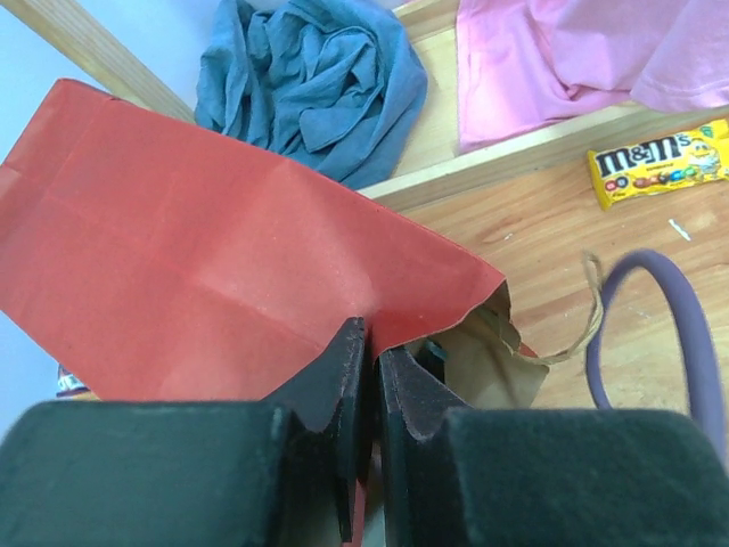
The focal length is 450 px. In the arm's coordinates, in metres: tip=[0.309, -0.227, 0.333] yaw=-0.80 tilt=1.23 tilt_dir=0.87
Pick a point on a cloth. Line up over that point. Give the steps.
Cloth: pixel (317, 82)
Going straight down, the gripper lands at: (369, 332)
Offset right in the picture ≈ -0.124 m
Offset up in the picture ≈ 0.314 m
Picture right, in the arm's axes = (cos(yaw), sin(yaw)) = (cos(-0.80), sin(-0.80)) = (0.697, -0.717)
Picture up, in the arm's axes = (-sin(yaw), cos(yaw)) = (0.717, 0.697)
Move = offset right × picture right + offset up × picture up = -0.124 × (0.697, -0.717) + 0.314 × (0.717, 0.697) = (0.139, 0.308) m
New position = tip + move = (0.309, -0.227) + (0.139, 0.308) = (0.448, 0.081) m
Length of the move = √(0.139² + 0.308²) = 0.338 m
Lined up before the move (within 0.02 m)? 0.338 ≥ 0.02, so no
